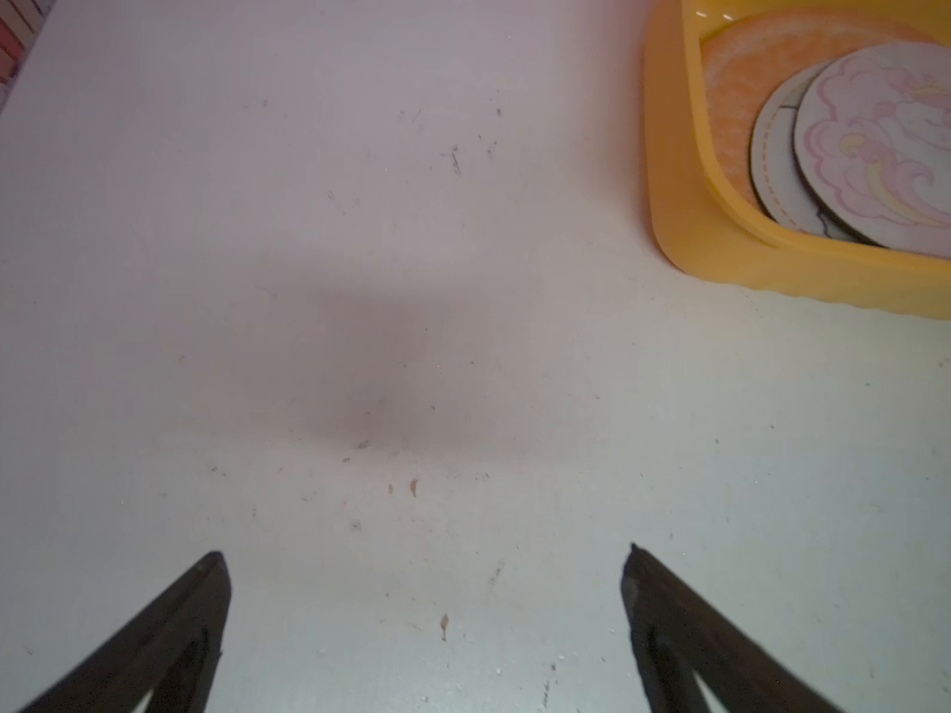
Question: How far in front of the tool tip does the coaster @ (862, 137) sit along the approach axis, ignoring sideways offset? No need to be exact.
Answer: roughly 22 centimeters

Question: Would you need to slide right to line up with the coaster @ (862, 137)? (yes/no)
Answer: yes

